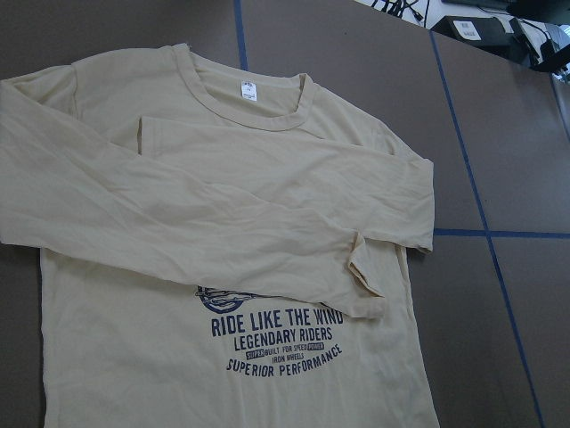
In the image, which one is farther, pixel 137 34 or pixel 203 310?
pixel 137 34

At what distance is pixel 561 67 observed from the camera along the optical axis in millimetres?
1026

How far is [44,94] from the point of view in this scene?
0.39 metres

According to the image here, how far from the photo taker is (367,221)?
0.52 m

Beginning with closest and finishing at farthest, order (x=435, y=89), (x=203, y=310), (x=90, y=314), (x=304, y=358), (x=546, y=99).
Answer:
(x=90, y=314), (x=203, y=310), (x=304, y=358), (x=435, y=89), (x=546, y=99)

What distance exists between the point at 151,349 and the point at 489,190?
0.59m

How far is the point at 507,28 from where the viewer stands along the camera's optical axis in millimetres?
1068

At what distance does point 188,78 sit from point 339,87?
0.23 m

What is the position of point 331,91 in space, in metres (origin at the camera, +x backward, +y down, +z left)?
(-0.587, -0.177, -0.065)

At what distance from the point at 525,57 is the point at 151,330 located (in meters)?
1.17

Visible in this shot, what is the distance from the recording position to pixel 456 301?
1.857 feet

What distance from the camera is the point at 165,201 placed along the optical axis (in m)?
0.41

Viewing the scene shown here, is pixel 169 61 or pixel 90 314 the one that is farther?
pixel 169 61

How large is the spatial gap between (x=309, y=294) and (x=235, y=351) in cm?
10.3

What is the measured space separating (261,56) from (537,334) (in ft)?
1.89

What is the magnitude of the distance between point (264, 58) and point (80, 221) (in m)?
0.32

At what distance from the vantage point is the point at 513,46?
3.434ft

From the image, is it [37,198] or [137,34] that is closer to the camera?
[37,198]

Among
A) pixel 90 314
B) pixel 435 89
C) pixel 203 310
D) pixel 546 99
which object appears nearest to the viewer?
pixel 90 314

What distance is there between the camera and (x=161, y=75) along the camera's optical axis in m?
0.46

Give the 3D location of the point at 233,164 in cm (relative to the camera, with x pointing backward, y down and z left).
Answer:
(-46.2, -5.8, 5.8)

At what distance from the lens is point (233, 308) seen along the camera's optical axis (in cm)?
40.5

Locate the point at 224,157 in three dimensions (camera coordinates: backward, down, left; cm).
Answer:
(-45.9, -6.5, 6.7)
